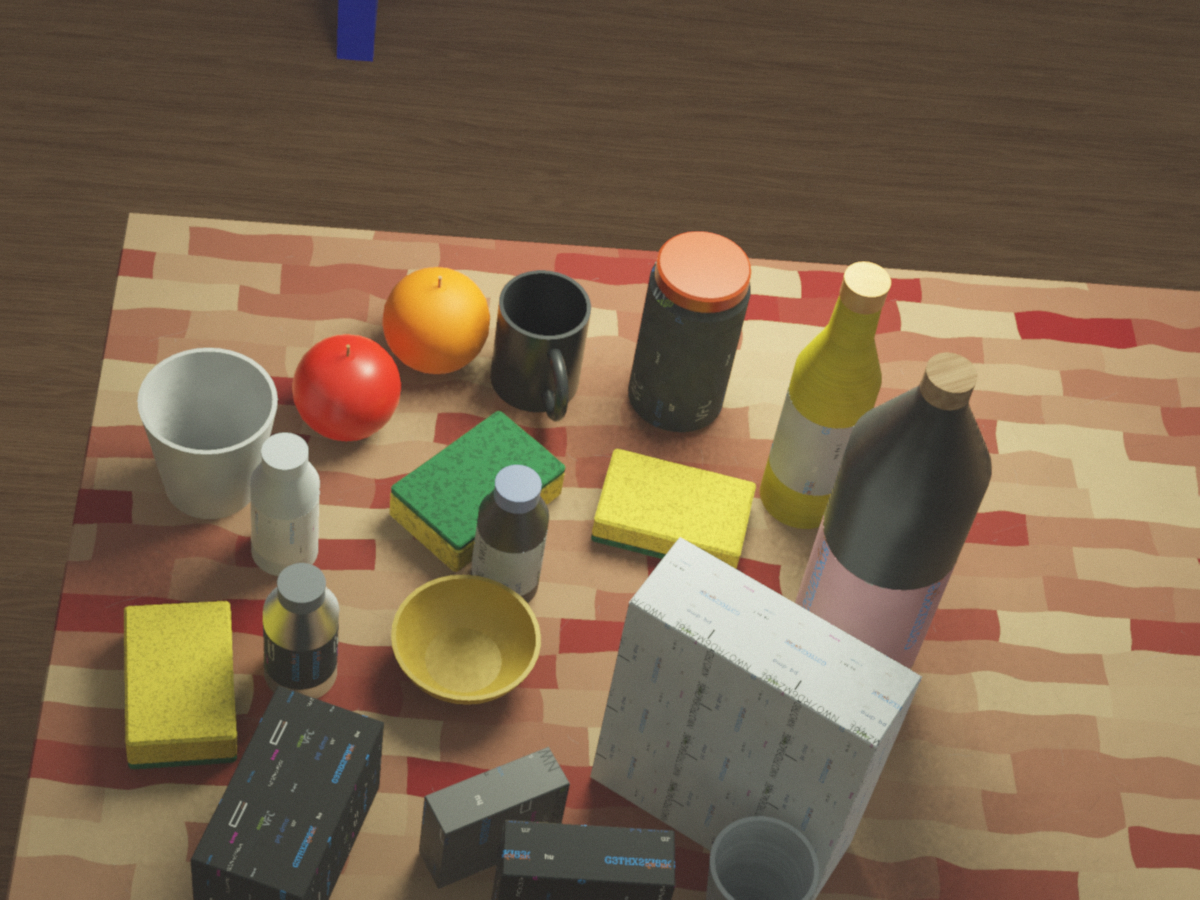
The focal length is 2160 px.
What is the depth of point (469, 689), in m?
1.428
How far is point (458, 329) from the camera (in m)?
1.549
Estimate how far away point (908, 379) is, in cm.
164.9
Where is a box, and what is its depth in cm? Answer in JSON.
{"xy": [745, 709], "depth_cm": 125.0}
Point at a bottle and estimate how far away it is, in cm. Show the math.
Position in the image: (284, 505)
Endpoints: (250, 504), (318, 504)
Size in pixels = 318 - 250 = 68 px
Actual size: about 4.4 cm
Depth = focal length * actual size / size in pixels = 2160 * 4.4 / 68 = 139.8 cm
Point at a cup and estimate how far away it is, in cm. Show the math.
Position in the image: (207, 418)
Endpoints: (190, 350), (243, 507)
Size in pixels = sqrt((243 - 190)^2 + (507 - 350)^2) = 166 px
Actual size: about 11.4 cm
Depth = focal length * actual size / size in pixels = 2160 * 11.4 / 166 = 148.3 cm
